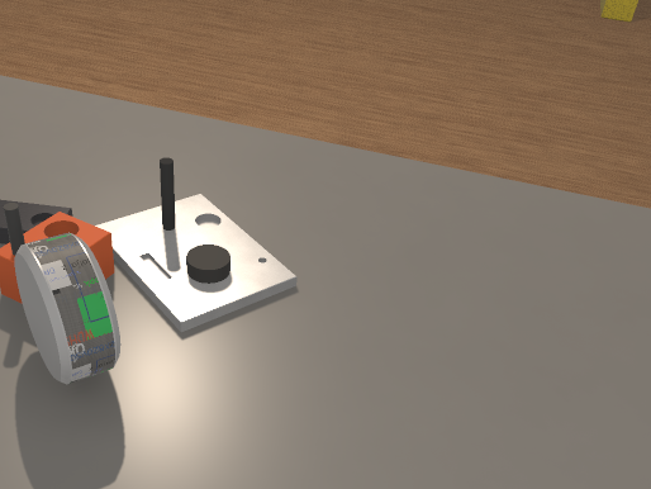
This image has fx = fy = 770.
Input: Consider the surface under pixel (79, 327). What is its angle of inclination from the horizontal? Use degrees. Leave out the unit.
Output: 66
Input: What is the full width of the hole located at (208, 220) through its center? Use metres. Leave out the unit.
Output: 0.020
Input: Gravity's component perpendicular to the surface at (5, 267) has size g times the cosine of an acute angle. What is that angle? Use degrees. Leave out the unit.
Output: 90
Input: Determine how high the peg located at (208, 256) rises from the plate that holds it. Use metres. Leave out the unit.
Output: 0.012
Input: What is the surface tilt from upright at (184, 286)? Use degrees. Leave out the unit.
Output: 90
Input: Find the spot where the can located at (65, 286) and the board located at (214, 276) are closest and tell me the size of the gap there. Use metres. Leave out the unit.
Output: 0.050
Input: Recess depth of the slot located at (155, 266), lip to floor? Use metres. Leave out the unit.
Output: 0.004
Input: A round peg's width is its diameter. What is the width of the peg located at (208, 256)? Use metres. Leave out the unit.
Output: 0.031
